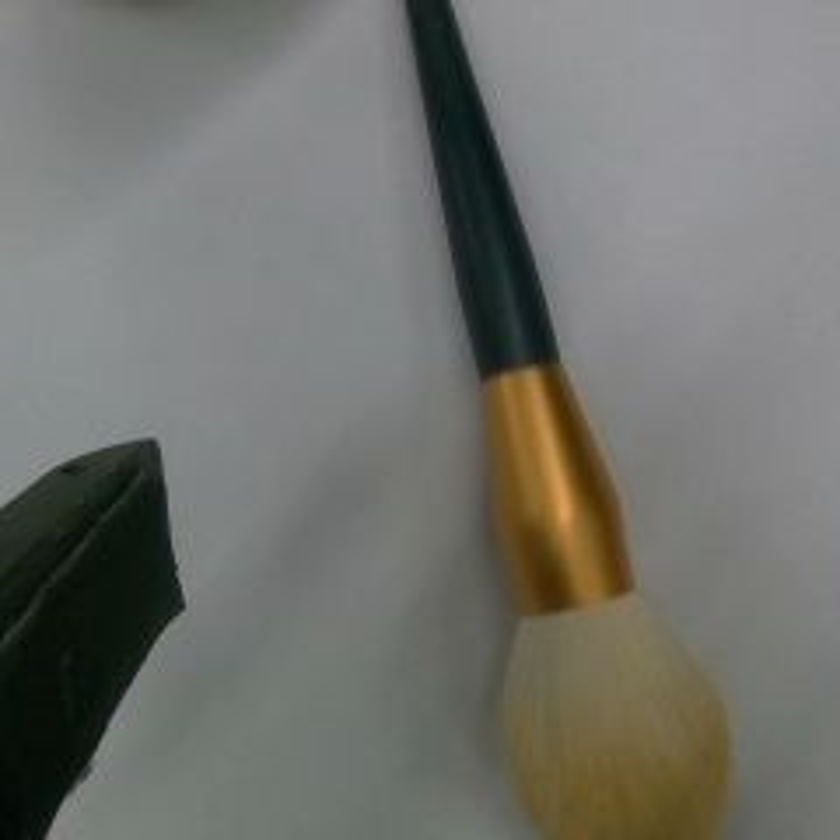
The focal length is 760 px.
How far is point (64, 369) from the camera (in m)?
0.16
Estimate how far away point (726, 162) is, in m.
0.17
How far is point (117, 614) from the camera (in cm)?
8.0
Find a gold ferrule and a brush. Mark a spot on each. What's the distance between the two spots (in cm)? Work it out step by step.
Gold ferrule: at (561, 523), depth ≈ 13.9 cm
Brush: at (610, 708), depth ≈ 12.6 cm
Difference in the image plane ≈ 3.0 cm
Depth difference = 13.9 - 12.6 = 1.3 cm
Straight-line distance = √(difference in the image plane² + depth difference²) = √(3.0² + 1.3²) = 3.3 cm
